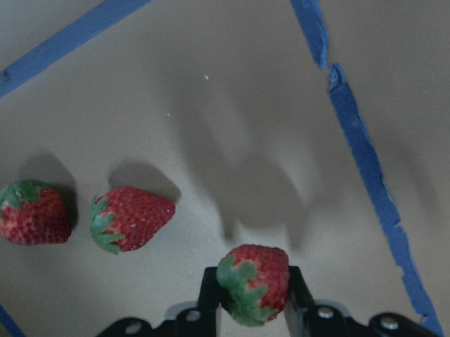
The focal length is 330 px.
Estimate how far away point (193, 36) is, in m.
0.14
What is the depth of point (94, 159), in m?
0.17
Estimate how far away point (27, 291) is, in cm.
19.8
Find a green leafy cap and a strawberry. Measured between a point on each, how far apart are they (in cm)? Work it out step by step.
Green leafy cap: at (100, 222), depth ≈ 14.5 cm
Strawberry: at (33, 213), depth ≈ 15.3 cm
Difference in the image plane ≈ 3.5 cm
Depth difference = 15.3 − 14.5 = 0.8 cm
Straight-line distance = √(difference in the image plane² + depth difference²) = √(3.5² + 0.8²) = 3.6 cm
